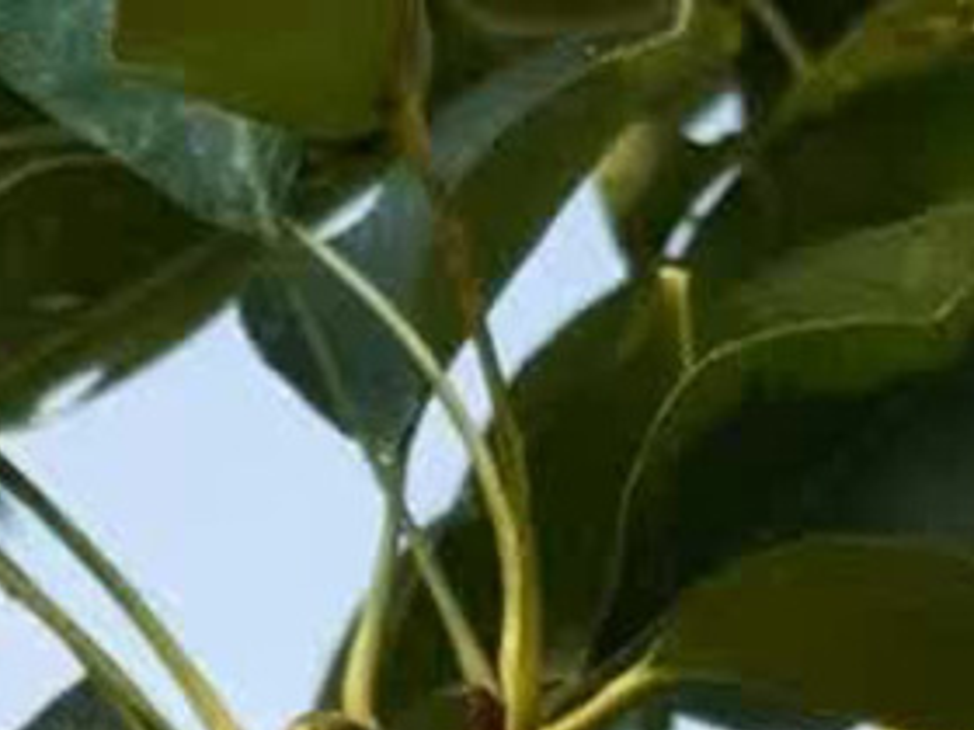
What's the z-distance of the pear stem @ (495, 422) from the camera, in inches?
Estimated at 22.4 in.
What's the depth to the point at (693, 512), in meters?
The depth is 0.566 m.
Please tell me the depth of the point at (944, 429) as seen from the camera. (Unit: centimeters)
It's about 56.9 cm away.
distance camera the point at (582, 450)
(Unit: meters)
Depth: 0.637 m.
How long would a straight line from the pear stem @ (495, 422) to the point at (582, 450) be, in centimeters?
The distance is about 6.9 cm.
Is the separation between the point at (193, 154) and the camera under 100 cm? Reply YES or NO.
YES
